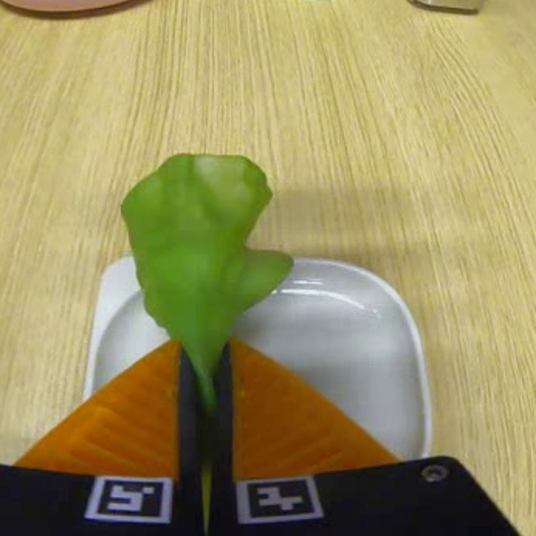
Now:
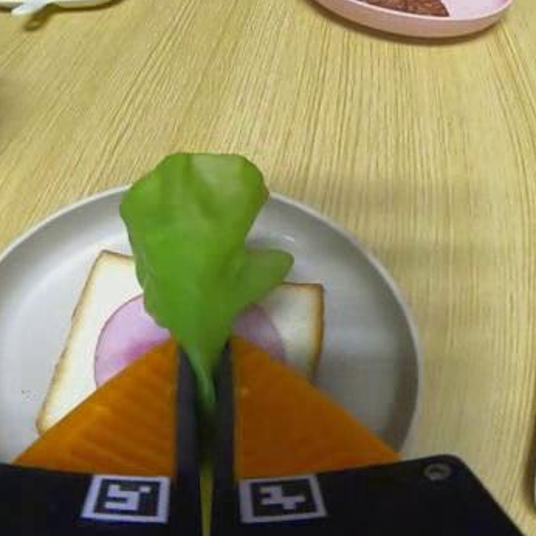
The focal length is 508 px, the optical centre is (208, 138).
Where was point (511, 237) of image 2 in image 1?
[98, 182]
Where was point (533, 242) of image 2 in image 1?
[123, 185]
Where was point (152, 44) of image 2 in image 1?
out of view
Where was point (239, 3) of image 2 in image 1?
out of view
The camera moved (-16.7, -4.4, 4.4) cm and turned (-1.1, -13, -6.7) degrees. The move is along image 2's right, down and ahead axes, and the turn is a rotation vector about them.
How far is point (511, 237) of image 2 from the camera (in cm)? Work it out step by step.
In image 1: (98, 182)
Lens distortion: too large to triangulate
Estimated depth ~ 24.0 cm
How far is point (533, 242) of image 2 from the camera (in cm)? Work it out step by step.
In image 1: (123, 185)
Lens distortion: too large to triangulate
Estimated depth ~ 23.6 cm
